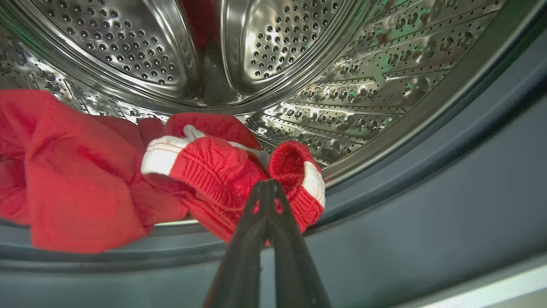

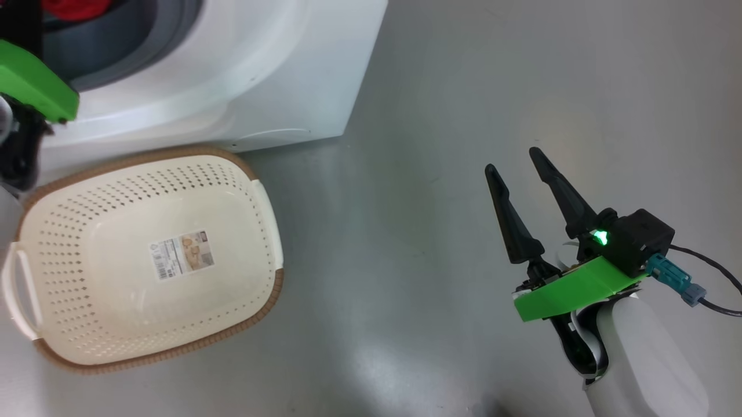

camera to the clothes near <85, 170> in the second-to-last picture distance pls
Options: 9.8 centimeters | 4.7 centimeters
9.8 centimeters
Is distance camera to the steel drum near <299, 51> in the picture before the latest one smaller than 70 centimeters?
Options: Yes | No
Yes
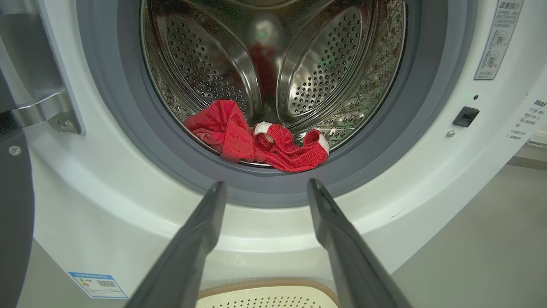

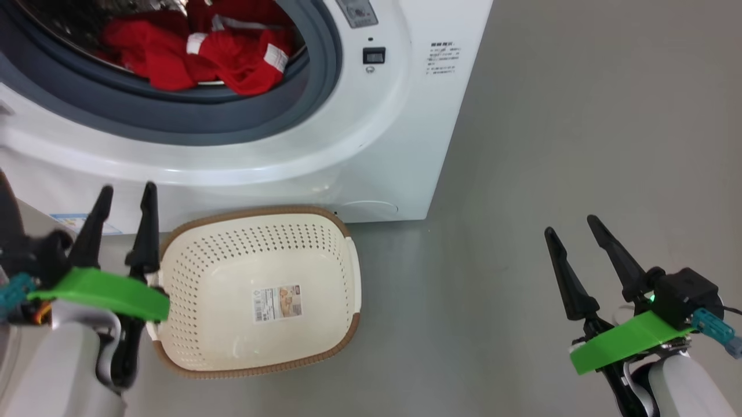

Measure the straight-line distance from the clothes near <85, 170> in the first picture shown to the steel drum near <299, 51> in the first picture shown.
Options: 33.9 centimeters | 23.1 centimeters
33.9 centimeters
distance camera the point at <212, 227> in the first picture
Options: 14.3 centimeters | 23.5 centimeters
14.3 centimeters
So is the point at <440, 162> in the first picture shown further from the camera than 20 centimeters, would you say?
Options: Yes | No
No
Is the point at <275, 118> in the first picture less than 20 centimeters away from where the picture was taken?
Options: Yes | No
No
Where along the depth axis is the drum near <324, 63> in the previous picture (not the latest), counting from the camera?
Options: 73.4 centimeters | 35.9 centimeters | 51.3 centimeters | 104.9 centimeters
51.3 centimeters
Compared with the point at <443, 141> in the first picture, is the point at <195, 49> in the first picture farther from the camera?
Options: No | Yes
Yes
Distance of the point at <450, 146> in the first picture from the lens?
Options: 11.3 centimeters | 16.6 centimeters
11.3 centimeters
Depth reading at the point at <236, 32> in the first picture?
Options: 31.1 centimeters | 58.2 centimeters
31.1 centimeters
